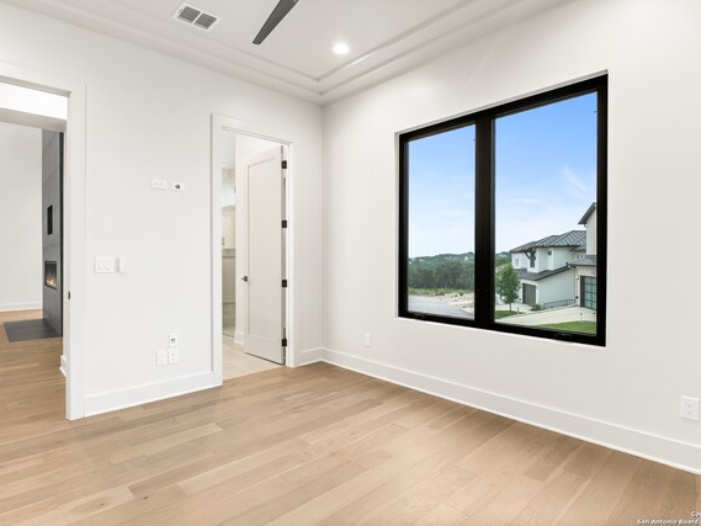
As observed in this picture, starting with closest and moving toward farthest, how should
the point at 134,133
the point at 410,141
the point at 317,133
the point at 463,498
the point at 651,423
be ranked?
1. the point at 463,498
2. the point at 651,423
3. the point at 134,133
4. the point at 410,141
5. the point at 317,133

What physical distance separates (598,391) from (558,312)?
0.58 m

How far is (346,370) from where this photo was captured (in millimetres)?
4254

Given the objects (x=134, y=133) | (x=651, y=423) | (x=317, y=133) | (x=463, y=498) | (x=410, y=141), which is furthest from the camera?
(x=317, y=133)

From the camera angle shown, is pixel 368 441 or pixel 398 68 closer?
pixel 368 441

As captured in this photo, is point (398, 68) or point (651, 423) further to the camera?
point (398, 68)

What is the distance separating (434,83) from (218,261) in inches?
97.9

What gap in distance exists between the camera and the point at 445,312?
364 centimetres

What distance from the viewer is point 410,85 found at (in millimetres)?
3698

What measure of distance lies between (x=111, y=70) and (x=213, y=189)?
115cm

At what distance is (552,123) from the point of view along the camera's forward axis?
2.98m

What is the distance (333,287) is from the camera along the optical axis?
452 cm

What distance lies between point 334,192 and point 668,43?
117 inches

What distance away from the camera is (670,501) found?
1977mm

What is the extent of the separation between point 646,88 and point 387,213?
213cm

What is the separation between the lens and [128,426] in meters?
2.84

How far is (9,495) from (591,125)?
13.1ft

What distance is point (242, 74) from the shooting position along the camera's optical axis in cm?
381

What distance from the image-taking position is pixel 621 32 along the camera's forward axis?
8.22 ft

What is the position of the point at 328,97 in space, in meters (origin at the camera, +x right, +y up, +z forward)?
(-0.24, 1.78, 4.38)

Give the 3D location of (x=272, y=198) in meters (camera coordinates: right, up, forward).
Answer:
(-0.88, 0.72, 4.60)

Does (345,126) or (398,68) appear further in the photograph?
(345,126)

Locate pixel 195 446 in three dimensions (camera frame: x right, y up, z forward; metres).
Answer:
(-0.98, -1.15, 2.55)
